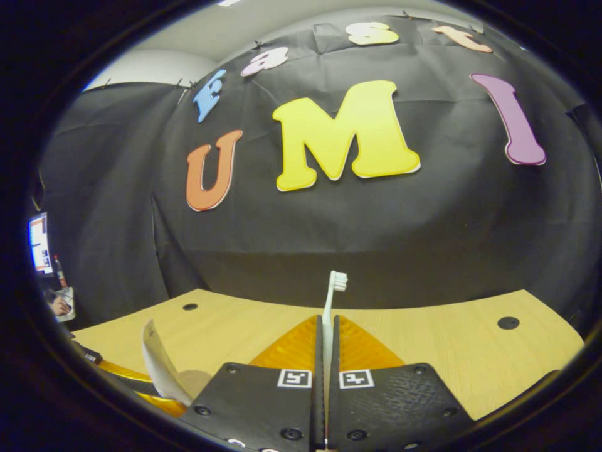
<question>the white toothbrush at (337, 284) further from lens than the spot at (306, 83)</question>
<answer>no</answer>
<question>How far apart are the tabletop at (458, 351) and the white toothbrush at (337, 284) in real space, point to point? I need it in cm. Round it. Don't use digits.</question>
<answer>twenty-seven centimetres</answer>
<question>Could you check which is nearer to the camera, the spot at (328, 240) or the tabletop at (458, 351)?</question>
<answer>the tabletop at (458, 351)</answer>
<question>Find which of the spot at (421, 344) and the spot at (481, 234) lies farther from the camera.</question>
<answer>the spot at (481, 234)</answer>
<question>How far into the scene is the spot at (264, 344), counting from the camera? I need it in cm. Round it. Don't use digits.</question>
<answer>thirty-four centimetres</answer>
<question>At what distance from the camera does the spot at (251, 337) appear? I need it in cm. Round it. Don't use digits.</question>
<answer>thirty-seven centimetres</answer>
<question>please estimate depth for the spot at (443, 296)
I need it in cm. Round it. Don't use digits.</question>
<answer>thirty-four centimetres</answer>
